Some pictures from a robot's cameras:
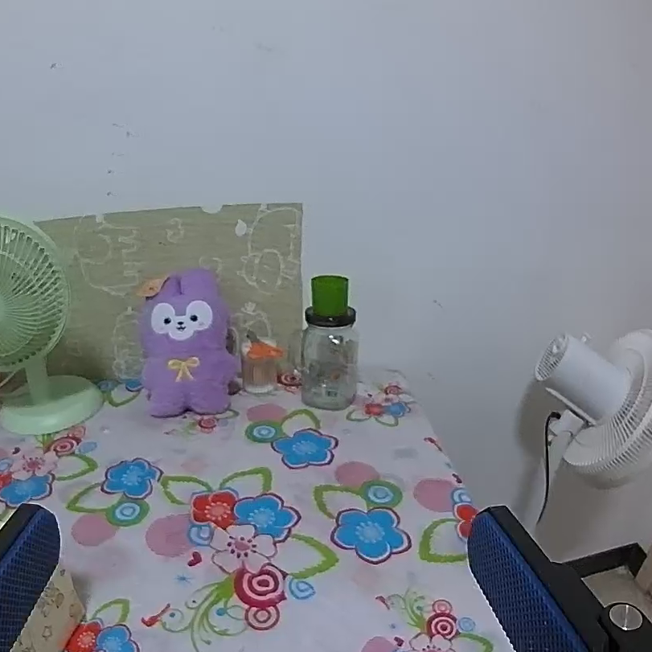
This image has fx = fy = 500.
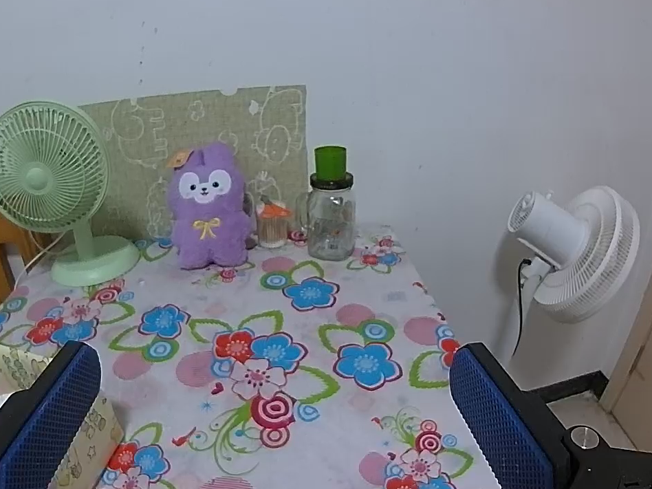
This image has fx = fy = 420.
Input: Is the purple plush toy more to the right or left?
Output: left
